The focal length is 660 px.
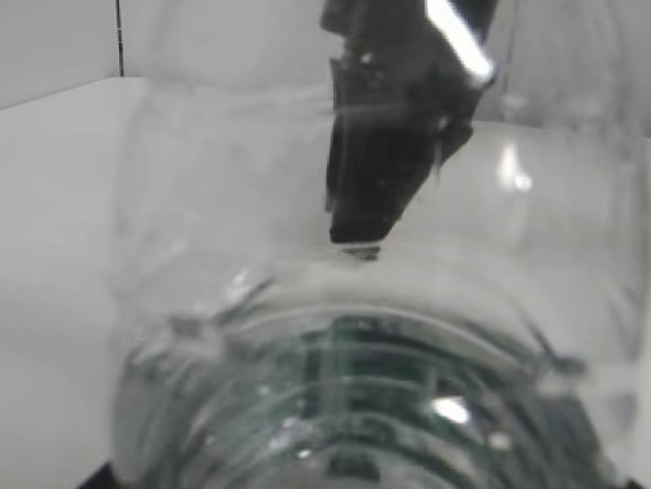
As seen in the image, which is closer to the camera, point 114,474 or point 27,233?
point 114,474

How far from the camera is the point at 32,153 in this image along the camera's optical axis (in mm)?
461

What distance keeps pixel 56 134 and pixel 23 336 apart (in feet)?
0.945

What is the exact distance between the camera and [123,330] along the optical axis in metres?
0.269

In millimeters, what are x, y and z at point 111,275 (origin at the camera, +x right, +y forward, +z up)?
(-100, 311, -14)

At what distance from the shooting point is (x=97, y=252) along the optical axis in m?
0.329

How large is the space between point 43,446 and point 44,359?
4.9cm

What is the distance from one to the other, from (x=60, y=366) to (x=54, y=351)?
0.011m

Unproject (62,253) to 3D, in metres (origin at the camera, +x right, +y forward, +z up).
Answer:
(-0.128, 0.324, -0.005)

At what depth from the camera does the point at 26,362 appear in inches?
9.52

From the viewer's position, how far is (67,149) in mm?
476

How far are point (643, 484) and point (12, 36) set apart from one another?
22.42 inches

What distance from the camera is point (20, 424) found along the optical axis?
21.2 cm

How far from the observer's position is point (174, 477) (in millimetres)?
98

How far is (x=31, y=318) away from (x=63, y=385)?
0.167 ft

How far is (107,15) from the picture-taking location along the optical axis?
703 millimetres

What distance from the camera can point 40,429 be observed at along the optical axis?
0.210 meters

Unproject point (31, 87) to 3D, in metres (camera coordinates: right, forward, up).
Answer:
(-0.263, 0.601, 0.140)

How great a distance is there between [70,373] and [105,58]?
551 millimetres
